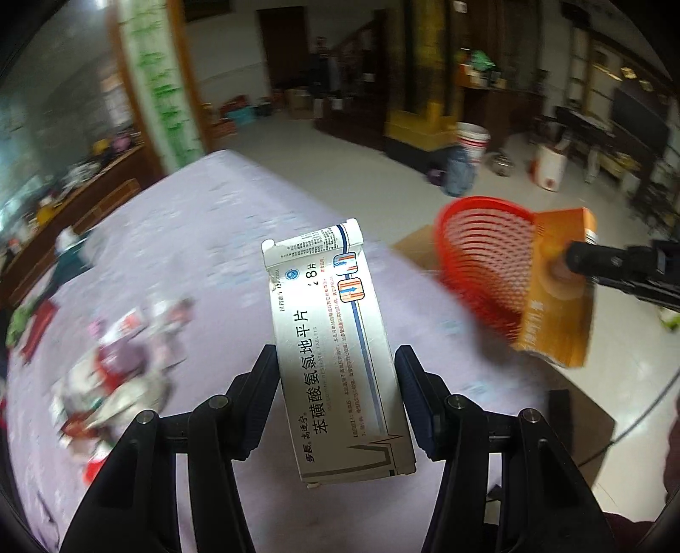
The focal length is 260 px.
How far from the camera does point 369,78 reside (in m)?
2.503

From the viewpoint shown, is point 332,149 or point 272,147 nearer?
point 332,149

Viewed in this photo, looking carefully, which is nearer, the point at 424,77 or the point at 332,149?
the point at 424,77

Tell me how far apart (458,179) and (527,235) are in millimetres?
1495

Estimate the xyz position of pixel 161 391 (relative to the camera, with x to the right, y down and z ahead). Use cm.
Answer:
(-19.2, 11.8, 21.6)

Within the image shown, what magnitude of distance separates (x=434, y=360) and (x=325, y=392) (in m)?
0.143

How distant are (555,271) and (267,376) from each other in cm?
16.5

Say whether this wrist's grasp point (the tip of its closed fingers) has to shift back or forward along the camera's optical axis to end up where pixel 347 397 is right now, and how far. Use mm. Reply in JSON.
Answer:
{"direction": "back", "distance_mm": 31}

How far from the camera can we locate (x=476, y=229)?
1.134ft

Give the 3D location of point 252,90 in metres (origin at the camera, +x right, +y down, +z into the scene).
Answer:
(-1.486, -3.307, 3.439)

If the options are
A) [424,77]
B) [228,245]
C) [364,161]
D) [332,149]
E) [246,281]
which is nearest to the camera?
[246,281]

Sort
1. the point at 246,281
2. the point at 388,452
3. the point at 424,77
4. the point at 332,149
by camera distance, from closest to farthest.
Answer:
the point at 388,452 → the point at 246,281 → the point at 424,77 → the point at 332,149

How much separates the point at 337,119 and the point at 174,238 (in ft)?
9.660

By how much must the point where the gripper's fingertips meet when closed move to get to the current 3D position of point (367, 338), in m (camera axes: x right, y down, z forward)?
(0.013, -0.011, -0.020)

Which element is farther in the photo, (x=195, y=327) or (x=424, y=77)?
(x=424, y=77)

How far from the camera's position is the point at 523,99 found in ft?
7.620

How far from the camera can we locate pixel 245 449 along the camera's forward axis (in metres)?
0.064

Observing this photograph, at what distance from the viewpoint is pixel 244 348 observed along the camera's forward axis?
245 millimetres

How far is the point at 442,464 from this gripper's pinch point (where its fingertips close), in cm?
13.4

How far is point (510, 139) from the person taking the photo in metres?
2.527

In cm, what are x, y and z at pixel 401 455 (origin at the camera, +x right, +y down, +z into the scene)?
(2.5, 6.8, 8.4)

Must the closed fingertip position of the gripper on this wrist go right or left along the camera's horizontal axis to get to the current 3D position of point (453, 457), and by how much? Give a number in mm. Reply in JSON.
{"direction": "right", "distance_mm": 30}

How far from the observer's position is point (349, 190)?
1790mm

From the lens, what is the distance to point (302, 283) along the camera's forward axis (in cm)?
12.5

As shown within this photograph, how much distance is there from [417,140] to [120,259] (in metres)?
2.022

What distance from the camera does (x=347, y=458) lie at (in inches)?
3.42

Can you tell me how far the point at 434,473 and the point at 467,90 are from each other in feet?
8.765
